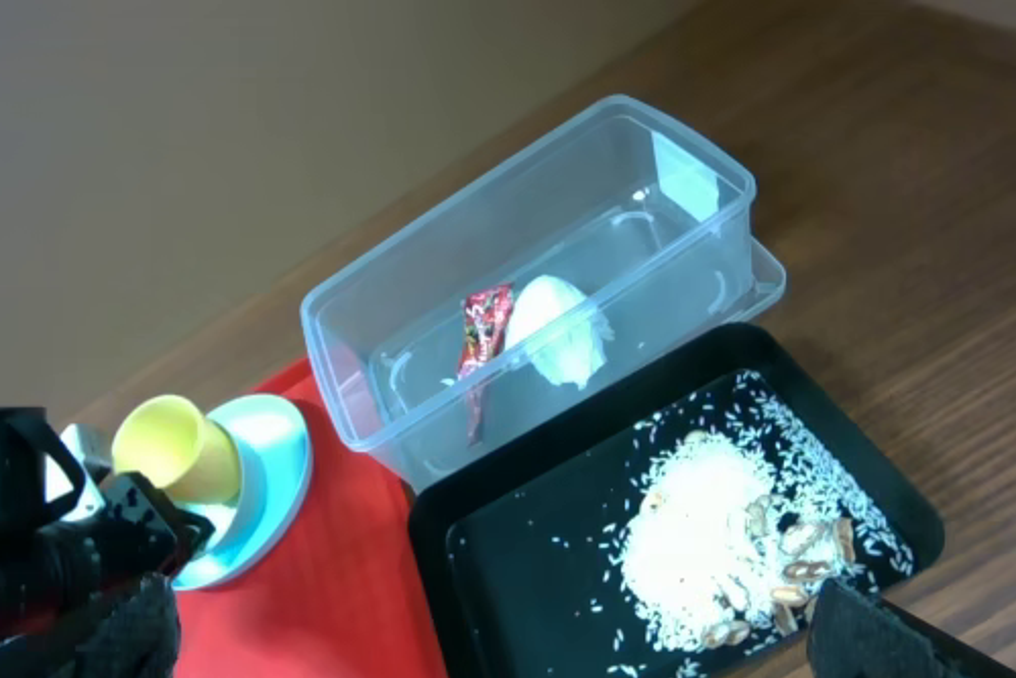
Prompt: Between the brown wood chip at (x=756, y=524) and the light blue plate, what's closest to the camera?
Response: the brown wood chip

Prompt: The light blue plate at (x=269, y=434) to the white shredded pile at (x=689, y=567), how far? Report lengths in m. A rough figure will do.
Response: 0.37 meters

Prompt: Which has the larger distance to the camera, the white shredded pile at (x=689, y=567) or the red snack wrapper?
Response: the red snack wrapper

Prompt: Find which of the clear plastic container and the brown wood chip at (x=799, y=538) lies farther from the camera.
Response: the clear plastic container

